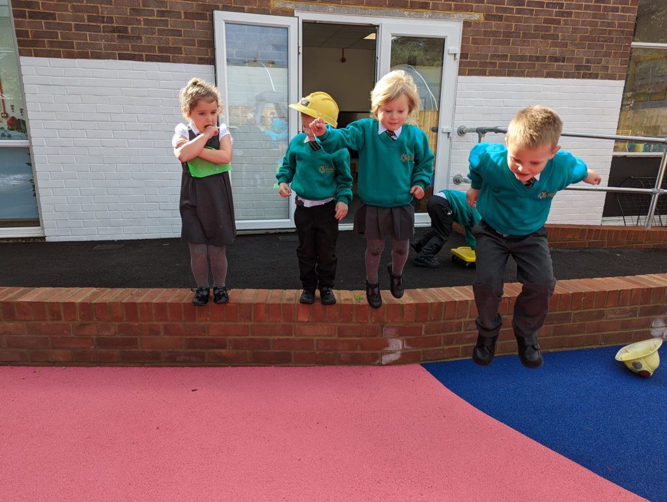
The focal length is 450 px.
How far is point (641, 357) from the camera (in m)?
2.801
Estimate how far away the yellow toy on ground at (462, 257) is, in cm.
390.8
